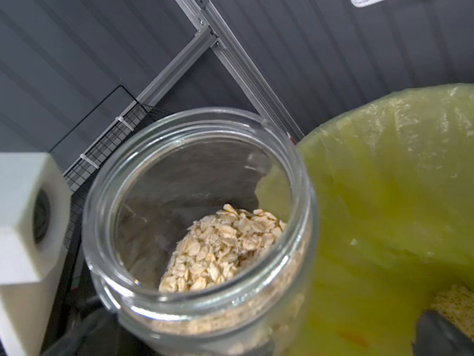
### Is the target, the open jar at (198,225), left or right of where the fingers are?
left

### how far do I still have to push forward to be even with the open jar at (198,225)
63 millimeters

